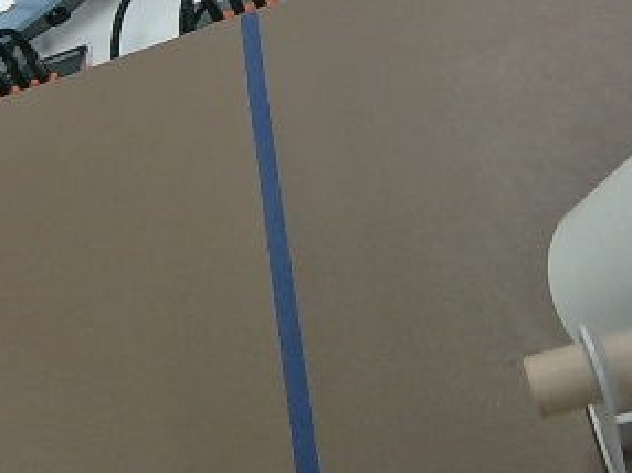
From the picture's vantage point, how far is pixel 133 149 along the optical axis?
52.8cm

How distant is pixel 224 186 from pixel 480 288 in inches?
5.48

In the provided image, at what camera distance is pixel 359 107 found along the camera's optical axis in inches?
19.46

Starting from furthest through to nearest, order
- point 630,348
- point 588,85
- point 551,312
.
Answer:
point 588,85 → point 551,312 → point 630,348

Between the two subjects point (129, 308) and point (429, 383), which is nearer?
point (429, 383)

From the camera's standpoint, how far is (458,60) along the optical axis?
0.488m

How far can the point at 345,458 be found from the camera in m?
0.416

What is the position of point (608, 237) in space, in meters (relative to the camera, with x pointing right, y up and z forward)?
(0.080, 0.000, 0.283)

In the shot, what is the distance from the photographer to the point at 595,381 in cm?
21.9

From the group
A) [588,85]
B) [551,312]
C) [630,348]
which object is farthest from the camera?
[588,85]

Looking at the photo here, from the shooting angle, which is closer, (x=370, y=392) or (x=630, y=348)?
(x=630, y=348)

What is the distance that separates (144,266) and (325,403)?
119mm

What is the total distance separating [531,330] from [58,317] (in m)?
0.224

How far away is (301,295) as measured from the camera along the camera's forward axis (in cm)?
45.7

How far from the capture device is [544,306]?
418mm

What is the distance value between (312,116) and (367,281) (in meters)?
0.097

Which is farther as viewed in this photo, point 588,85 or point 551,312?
point 588,85

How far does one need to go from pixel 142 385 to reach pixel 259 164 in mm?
118

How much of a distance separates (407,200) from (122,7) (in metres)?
0.254

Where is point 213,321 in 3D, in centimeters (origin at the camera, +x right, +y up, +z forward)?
(-4.6, -3.8, 46.5)

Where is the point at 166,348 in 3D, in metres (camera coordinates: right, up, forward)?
(-0.067, -0.050, 0.467)

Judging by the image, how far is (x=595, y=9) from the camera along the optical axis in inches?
18.73

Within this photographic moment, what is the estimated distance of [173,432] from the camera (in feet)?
1.463
